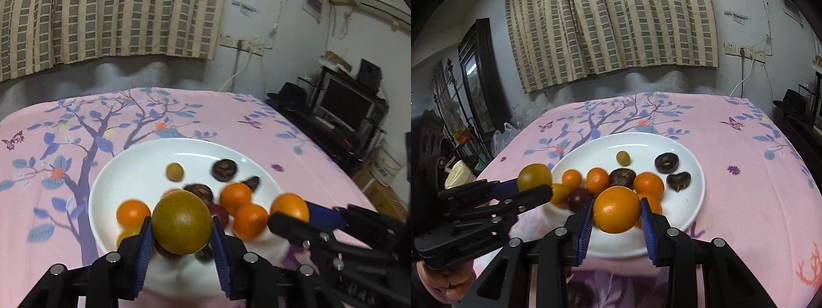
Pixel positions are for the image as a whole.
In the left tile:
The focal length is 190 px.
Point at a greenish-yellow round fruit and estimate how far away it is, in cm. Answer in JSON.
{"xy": [181, 221], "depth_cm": 11.6}
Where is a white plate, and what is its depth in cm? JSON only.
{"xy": [134, 173], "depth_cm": 27.3}
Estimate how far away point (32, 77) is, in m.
0.645
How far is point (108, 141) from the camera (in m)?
0.336
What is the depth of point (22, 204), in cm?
20.2
